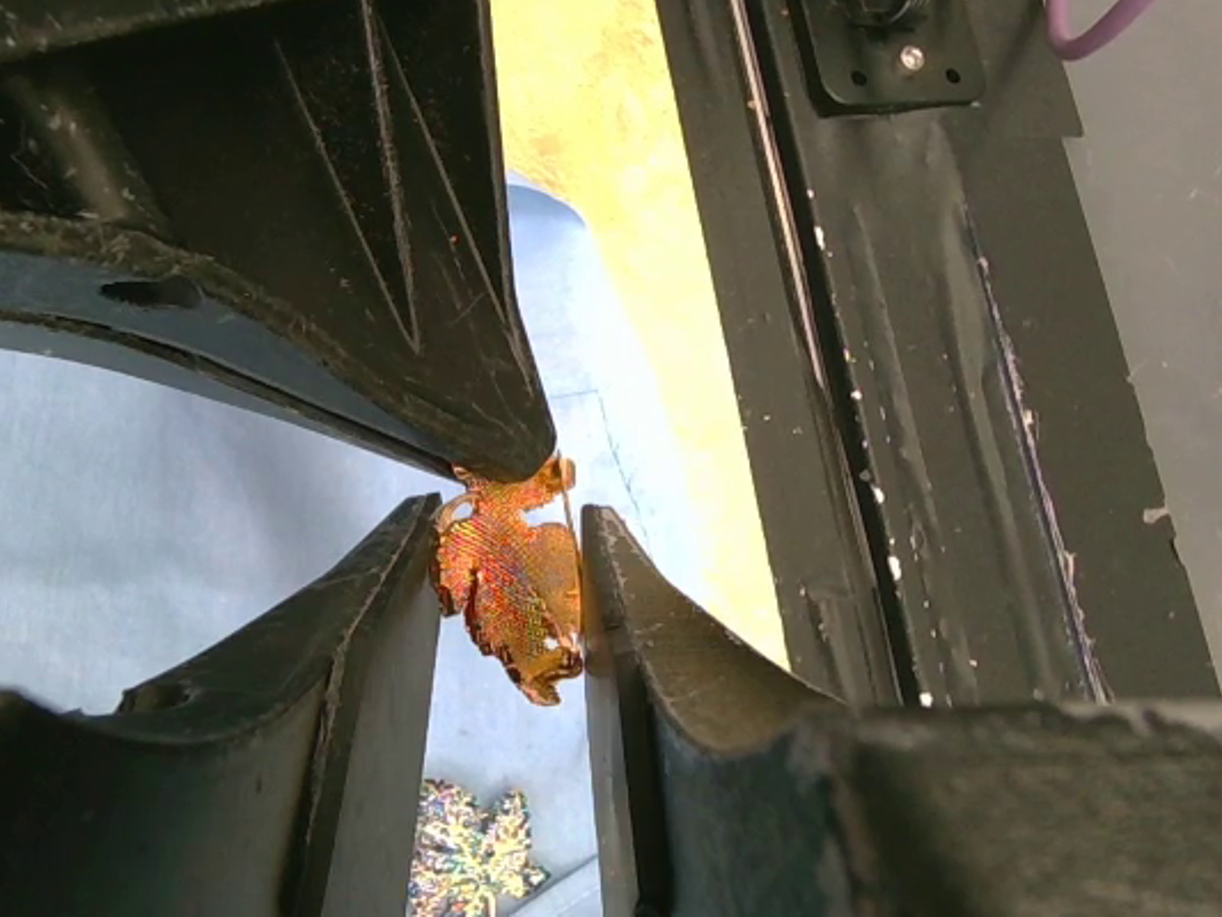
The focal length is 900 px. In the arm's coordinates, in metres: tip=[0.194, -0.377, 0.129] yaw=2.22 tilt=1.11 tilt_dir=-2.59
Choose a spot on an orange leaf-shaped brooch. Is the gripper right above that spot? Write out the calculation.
Orange leaf-shaped brooch: at (505, 599)
Going straight down, the gripper lands at: (510, 521)
Offset right in the image ~ -0.001 m
Offset up in the image ~ -0.013 m
Image right, in the arm's axes = (cos(yaw), sin(yaw)) = (cos(2.22), sin(2.22)) = (-0.605, 0.797)
Image up, in the arm's axes = (-sin(yaw), cos(yaw)) = (-0.797, -0.605)
Move = offset right * image right + offset up * image up = -0.001 * (-0.605, 0.797) + (-0.013) * (-0.797, -0.605) = (0.011, 0.007) m
Target = tip + move = (0.194, -0.377) + (0.011, 0.007) = (0.205, -0.370) m
Length of the move = sqrt(0.011**2 + 0.007**2) = 0.013 m
Lined up (within 0.02 m)? 0.013 < 0.02, so yes
